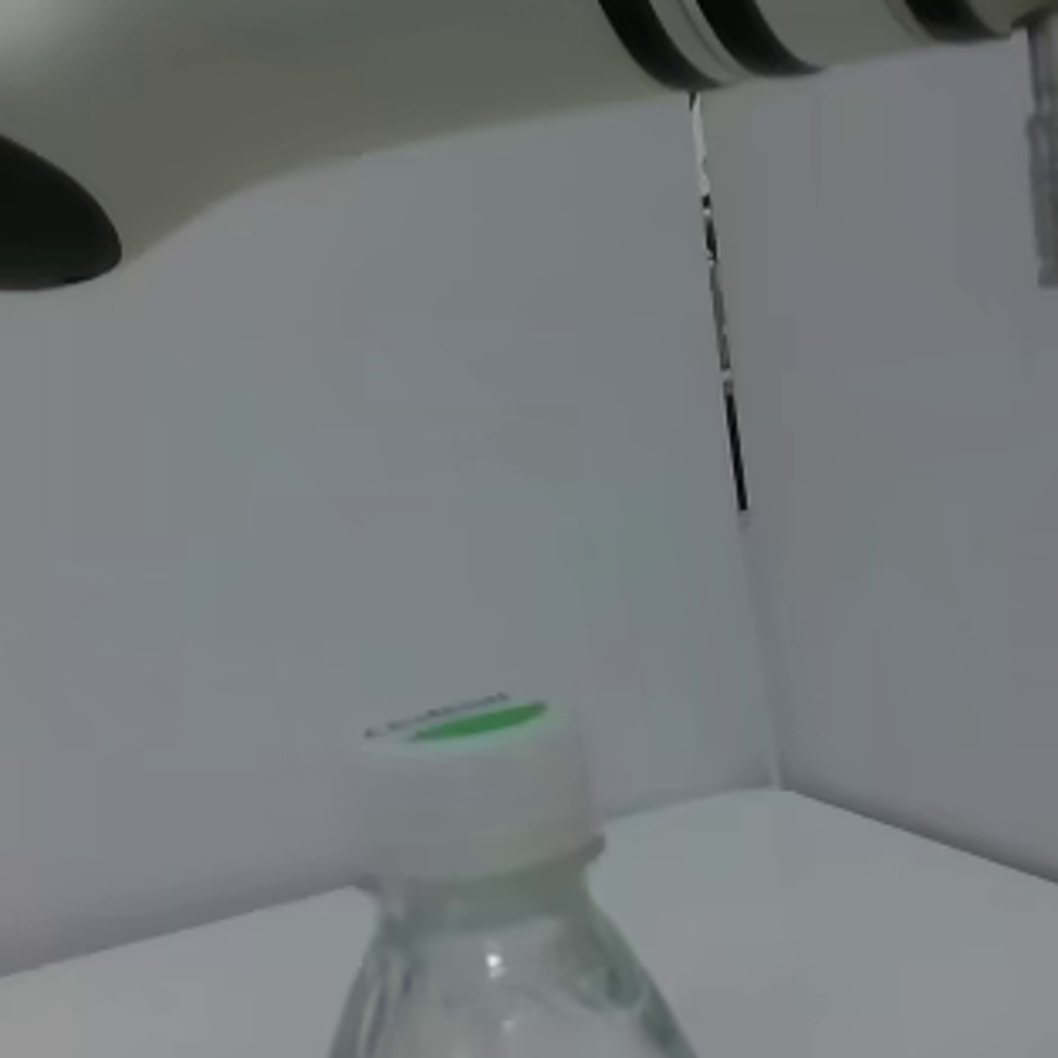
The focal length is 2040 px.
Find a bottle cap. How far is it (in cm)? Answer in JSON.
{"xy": [478, 792], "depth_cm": 23.6}
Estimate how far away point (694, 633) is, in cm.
89.9
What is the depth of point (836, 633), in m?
0.848
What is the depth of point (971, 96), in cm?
70.8
